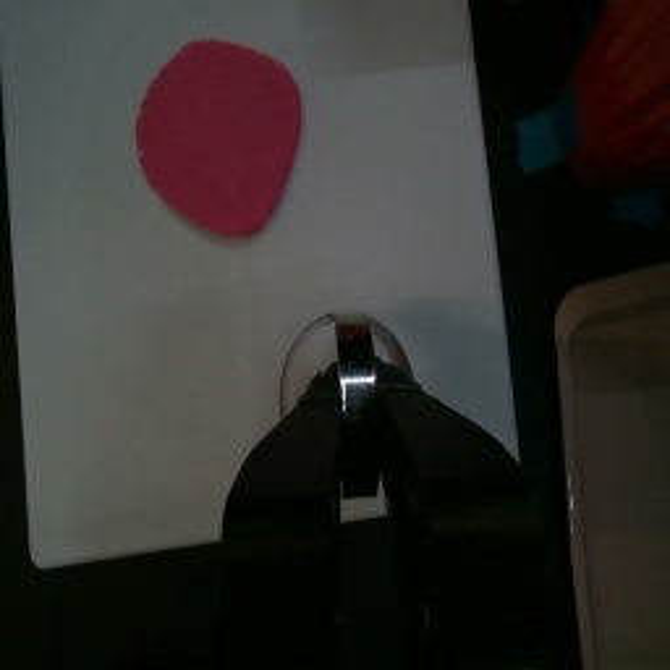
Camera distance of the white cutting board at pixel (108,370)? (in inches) The camera is 9.1 inches from the white cutting board at pixel (108,370).
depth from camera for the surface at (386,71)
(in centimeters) Its depth is about 23.4 centimeters.
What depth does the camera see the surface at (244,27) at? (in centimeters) 23.5 centimeters or so.
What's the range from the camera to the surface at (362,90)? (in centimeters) 23.4 centimeters or so.
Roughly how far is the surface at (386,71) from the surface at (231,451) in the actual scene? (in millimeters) Around 184 millimeters, point to point.
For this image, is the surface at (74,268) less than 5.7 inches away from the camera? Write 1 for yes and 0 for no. 0
